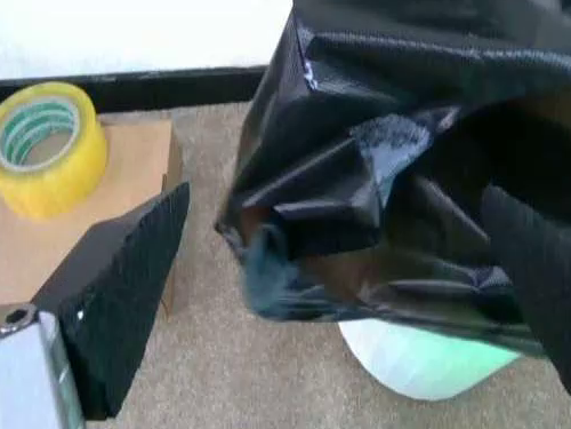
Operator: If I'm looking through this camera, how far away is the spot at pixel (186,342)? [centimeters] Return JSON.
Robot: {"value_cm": 42.4}
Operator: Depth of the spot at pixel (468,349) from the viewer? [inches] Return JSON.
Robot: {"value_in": 11.1}
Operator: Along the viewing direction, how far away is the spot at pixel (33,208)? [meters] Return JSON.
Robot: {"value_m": 0.410}
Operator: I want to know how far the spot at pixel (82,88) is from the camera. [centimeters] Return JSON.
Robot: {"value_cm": 53.2}
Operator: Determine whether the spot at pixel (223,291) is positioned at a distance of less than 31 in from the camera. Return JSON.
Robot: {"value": true}
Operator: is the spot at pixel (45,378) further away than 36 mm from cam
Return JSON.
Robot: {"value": true}
